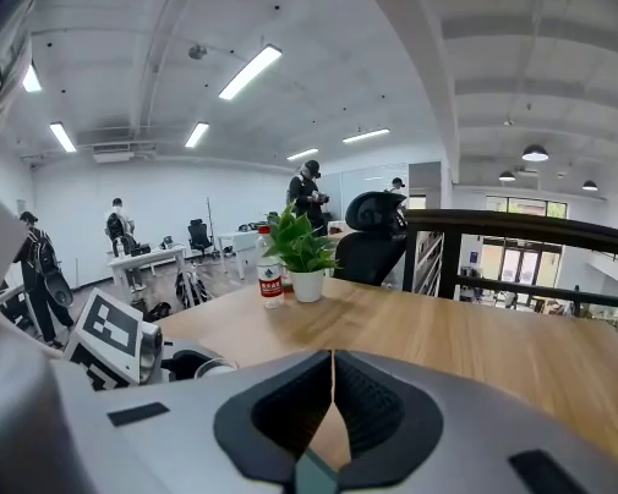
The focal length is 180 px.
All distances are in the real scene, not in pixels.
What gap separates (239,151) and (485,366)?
6.728m

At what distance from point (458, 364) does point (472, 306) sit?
0.265 meters

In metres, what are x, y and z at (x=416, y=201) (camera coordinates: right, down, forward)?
(2.962, -1.329, 4.588)

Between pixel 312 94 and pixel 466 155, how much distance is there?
540.8 centimetres

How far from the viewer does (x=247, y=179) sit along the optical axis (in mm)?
6061

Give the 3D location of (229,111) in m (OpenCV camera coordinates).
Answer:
(-1.981, -3.272, 3.874)

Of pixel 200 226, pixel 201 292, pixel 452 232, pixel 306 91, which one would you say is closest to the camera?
pixel 452 232

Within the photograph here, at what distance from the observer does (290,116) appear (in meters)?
4.482

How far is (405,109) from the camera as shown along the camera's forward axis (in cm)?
373.0

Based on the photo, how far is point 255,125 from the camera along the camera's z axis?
4766 millimetres

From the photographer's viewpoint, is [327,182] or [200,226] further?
[327,182]

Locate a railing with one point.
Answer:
[548,256]

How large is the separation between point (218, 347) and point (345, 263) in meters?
0.558

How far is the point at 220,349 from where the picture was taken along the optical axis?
0.334 m

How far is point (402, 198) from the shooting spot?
29.25 inches

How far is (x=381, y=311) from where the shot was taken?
435 mm

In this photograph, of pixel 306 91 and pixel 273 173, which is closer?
pixel 306 91

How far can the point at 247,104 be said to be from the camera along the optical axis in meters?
3.693
